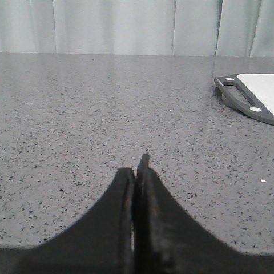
> need distance the spot at (x=177, y=165) to the spot at (x=3, y=118)
Measure in millimeters. Tell me briefly.
Best guess: 244 mm.
> How far away from the viewer does the spot at (x=177, y=165) sit? Measure in millimeters. Tell me briefly.
Around 276 mm.
> depth check: the spot at (x=158, y=34) vs the spot at (x=128, y=125), which is farther
Answer in a sentence.
My answer is the spot at (x=158, y=34).
> Need to know the nearer one: the spot at (x=86, y=170) or the spot at (x=148, y=41). Answer in a sentence.
The spot at (x=86, y=170) sits closer.
